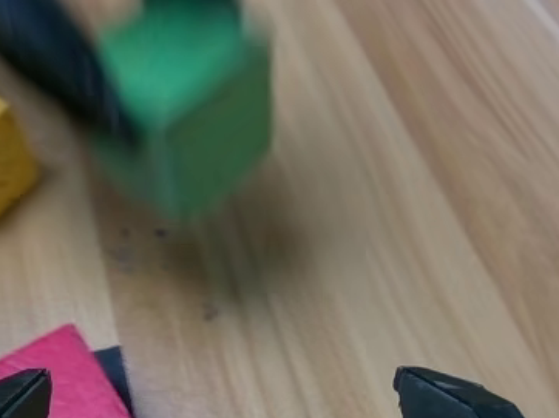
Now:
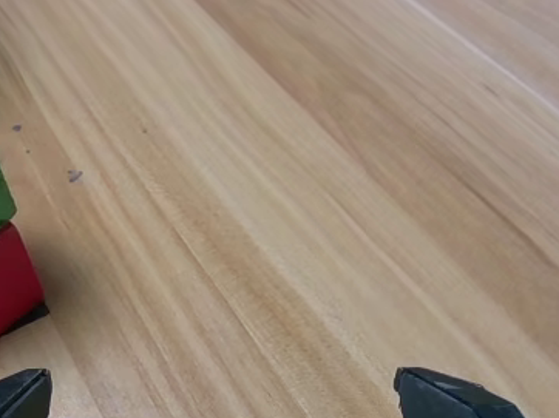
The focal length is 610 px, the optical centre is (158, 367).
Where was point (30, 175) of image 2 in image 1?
[162, 300]
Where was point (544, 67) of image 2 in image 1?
out of view
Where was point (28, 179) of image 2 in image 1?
[159, 306]
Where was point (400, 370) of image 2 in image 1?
on the gripper
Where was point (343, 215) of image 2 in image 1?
out of view
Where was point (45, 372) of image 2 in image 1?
on the gripper
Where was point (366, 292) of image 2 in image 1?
out of view
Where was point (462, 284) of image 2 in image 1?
out of view
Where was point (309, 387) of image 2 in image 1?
out of view
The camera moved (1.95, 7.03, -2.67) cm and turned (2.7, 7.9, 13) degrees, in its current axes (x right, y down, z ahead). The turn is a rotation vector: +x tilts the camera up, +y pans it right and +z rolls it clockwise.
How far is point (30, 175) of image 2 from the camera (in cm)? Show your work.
Match in image 1: (162, 300)
Lens distortion: small
With the camera's turn undone = (162, 300) rotated by (-2.7, -7.9, -13) degrees = (66, 339)
Disparity in y = 339 − 175 = 164 px
Pixels from centre = 339 − 367 = -28 px
Depth = (focal length × move down − pixels from centre × move ahead) ÷ disparity = (610 × 7.03 − (-28) × (-2.67)) ÷ 164 = (4288.3 − 74.76) ÷ 164 = 4213.54 ÷ 164 = 25.7 cm
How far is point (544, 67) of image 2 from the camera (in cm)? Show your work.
Match in image 1: out of view, so can't triangulate
Depth ≈ 26.8 cm
